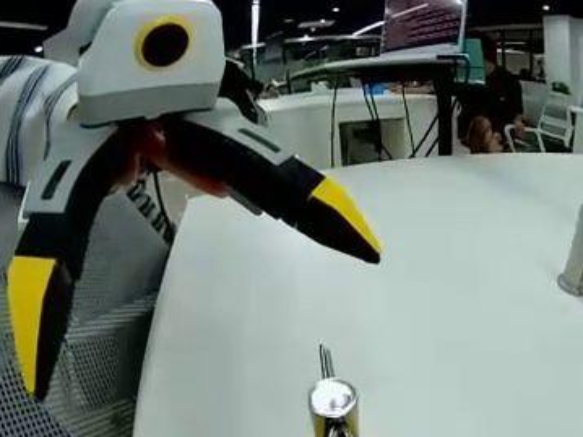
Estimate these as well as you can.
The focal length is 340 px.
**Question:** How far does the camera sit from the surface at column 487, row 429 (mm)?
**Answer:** Around 112 millimetres.

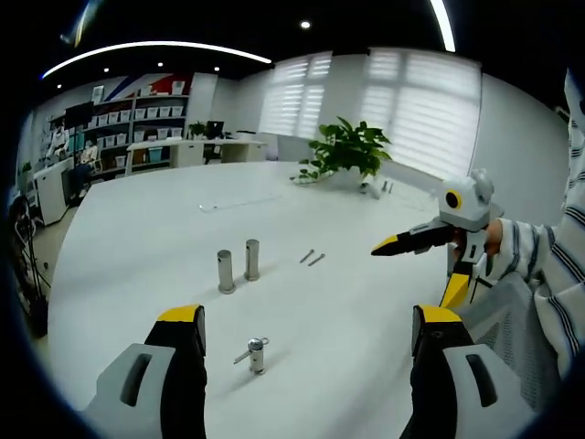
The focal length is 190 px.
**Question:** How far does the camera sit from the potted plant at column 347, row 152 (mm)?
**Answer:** Around 853 millimetres.

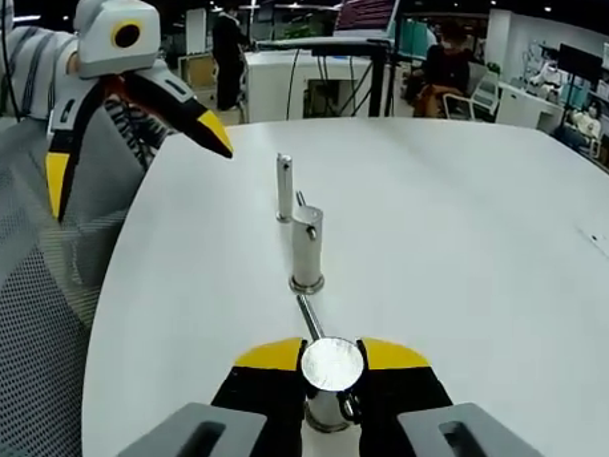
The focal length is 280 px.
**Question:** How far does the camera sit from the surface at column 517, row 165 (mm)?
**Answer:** Around 421 millimetres.

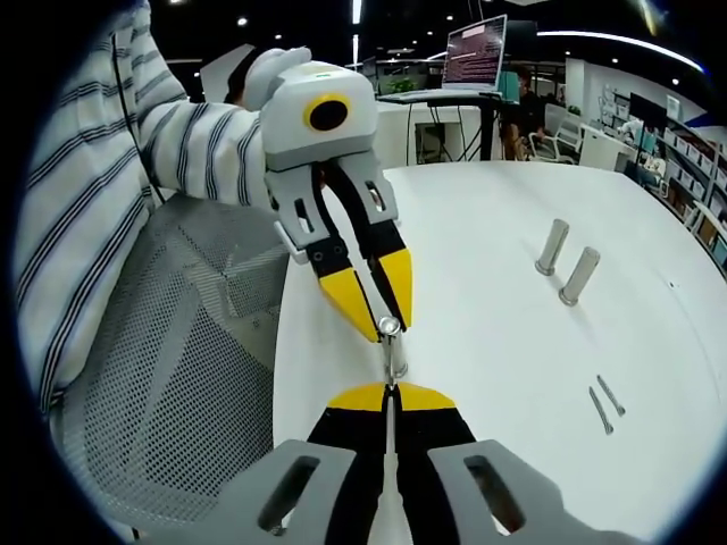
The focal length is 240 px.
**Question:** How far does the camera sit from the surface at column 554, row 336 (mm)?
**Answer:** Around 177 millimetres.

